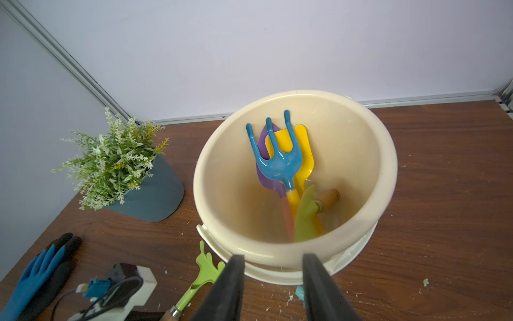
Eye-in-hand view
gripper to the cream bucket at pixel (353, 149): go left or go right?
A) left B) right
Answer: B
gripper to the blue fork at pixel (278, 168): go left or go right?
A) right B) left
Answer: A
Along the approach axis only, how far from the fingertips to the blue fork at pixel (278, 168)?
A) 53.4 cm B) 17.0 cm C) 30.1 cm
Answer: B
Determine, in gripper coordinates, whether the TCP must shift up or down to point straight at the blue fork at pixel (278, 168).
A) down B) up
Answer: A
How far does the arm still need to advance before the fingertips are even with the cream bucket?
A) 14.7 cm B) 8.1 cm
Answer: A
